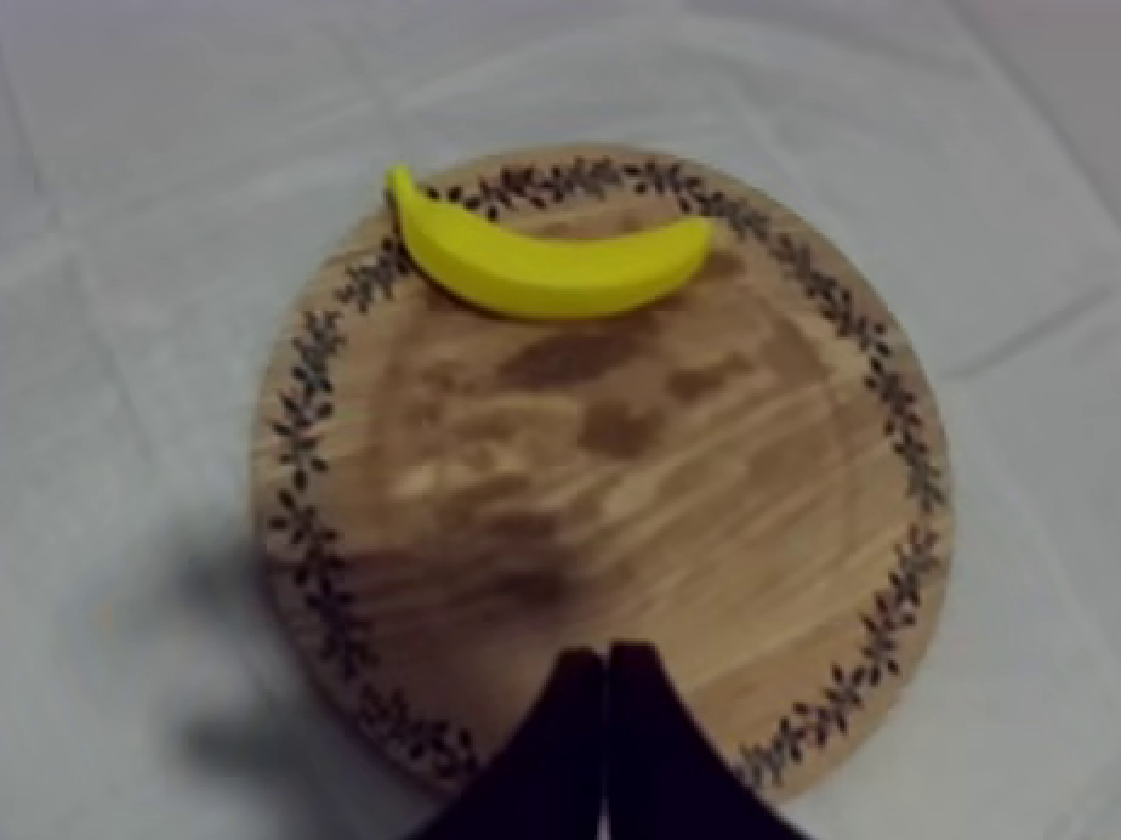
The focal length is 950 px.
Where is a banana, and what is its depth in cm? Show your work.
Position in the image: (527, 277)
Endpoints: (401, 231), (688, 281)
Size in pixels = sqrt((688 - 401)^2 + (281 - 231)^2) = 291 px
Actual size: about 12.7 cm
Distance from the camera = focal length * actual size / size in pixels = 950 * 12.7 / 291 = 41.5 cm
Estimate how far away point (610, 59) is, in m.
0.47
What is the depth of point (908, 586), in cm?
40.9
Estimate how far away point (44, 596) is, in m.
0.32
